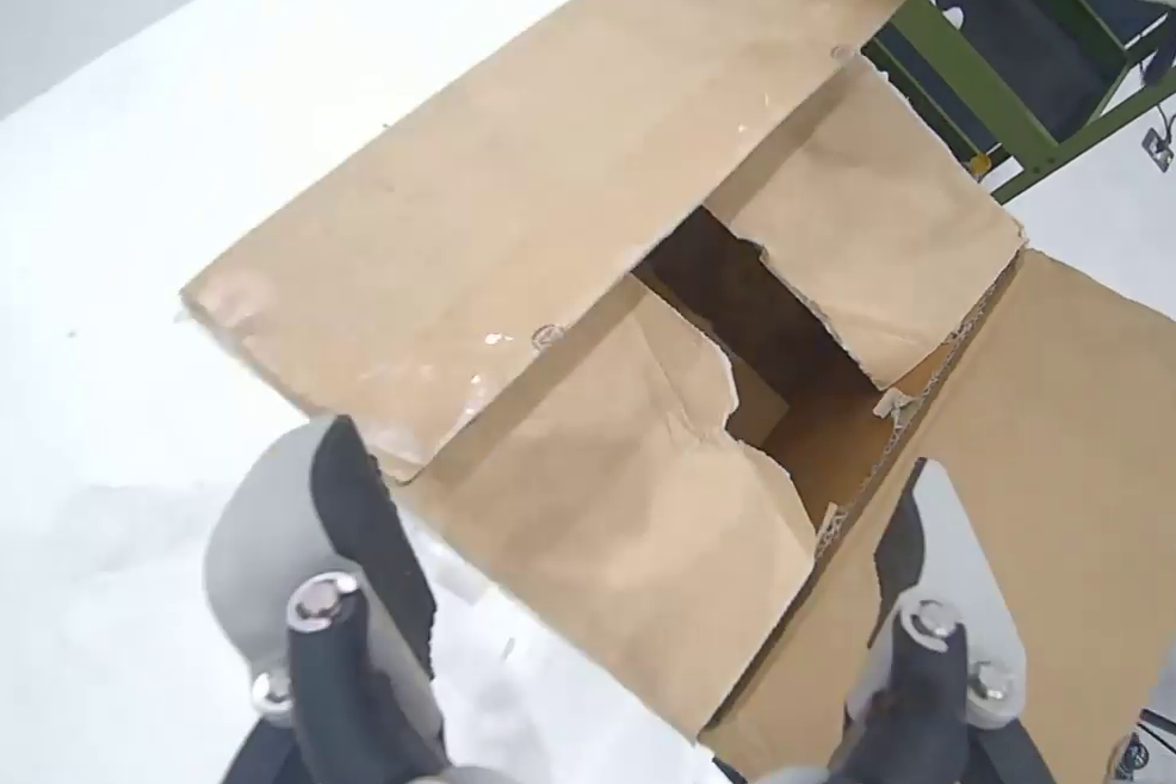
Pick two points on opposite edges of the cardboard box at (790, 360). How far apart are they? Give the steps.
Real span ≈ 36.1 cm
Edges: (469, 71), (1150, 684)
Span in pixels = √((1150 − 469)² + (684 − 71)²) = 916 px
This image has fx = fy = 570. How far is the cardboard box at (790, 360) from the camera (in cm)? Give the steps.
Distance from the camera = focal length × real span ÷ span in pixels = 570 × 36.1 ÷ 916 = 22.5 cm
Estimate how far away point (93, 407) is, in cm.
30.2
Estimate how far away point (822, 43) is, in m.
0.223
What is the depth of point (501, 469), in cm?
19.6
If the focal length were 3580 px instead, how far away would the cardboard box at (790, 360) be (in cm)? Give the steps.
Distance from the camera = focal length × real span ÷ span in pixels = 3580 × 36.1 ÷ 916 = 141.1 cm
